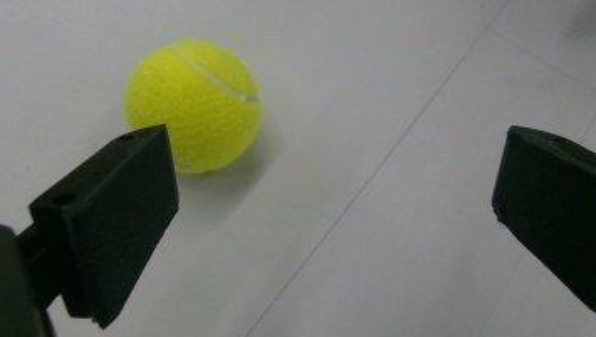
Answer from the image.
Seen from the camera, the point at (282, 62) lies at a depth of two hundred forty-five millimetres.
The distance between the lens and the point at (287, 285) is one hundred eighty-seven millimetres.
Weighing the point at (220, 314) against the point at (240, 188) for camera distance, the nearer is the point at (220, 314).
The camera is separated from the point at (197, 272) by one hundred eighty-eight millimetres.
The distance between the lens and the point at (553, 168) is seventy-five millimetres.
